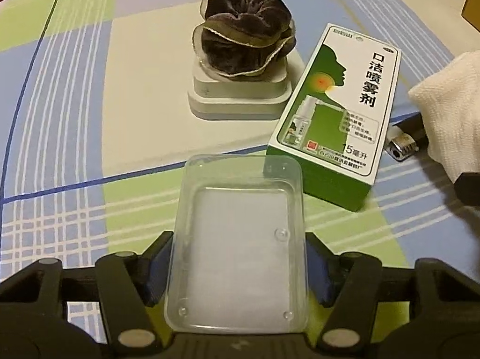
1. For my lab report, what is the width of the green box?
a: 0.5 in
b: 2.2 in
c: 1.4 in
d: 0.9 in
b
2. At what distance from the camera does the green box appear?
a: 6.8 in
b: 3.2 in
a
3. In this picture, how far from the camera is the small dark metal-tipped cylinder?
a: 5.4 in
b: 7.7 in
b
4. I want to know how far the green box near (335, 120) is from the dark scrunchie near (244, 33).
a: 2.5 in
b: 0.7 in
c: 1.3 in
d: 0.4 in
a
